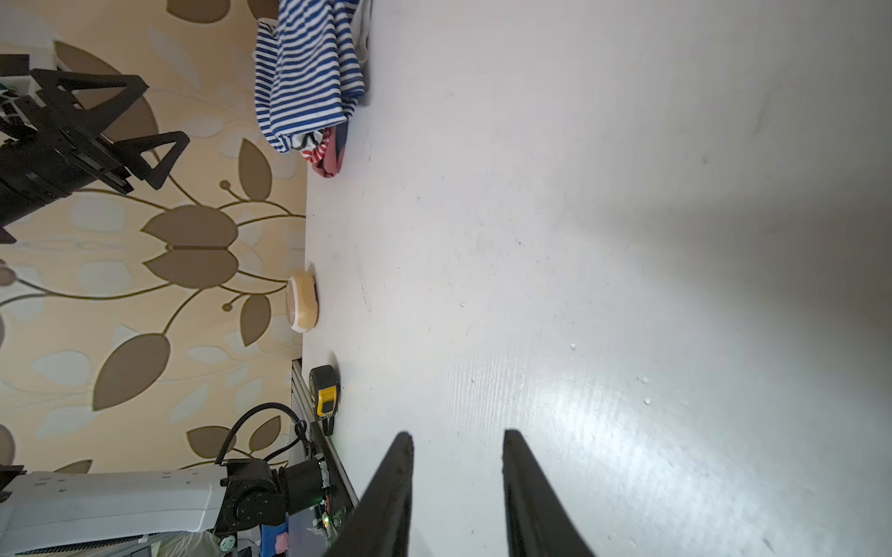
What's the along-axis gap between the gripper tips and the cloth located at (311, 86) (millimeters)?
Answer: 356 mm
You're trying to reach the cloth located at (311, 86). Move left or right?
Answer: Left
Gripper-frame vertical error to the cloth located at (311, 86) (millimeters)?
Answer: Up by 109 mm
